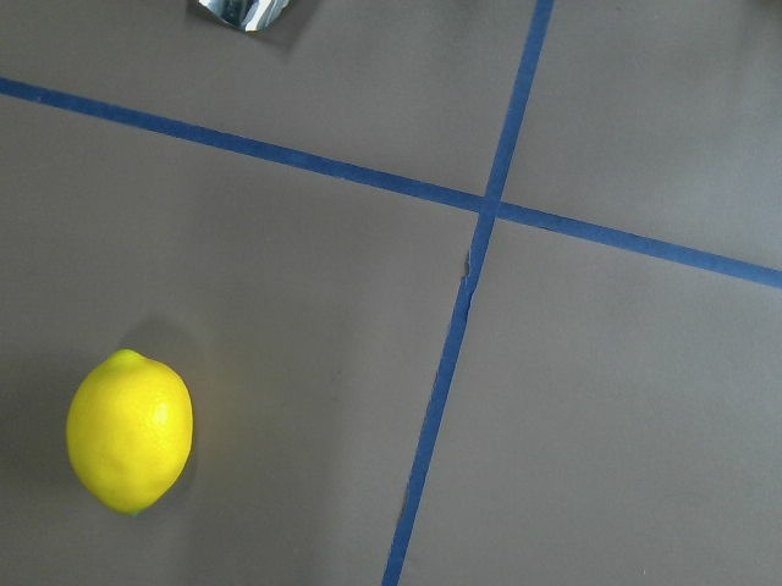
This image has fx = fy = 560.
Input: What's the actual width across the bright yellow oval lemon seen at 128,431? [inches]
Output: 2.9
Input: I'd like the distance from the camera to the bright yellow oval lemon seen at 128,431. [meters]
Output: 0.298
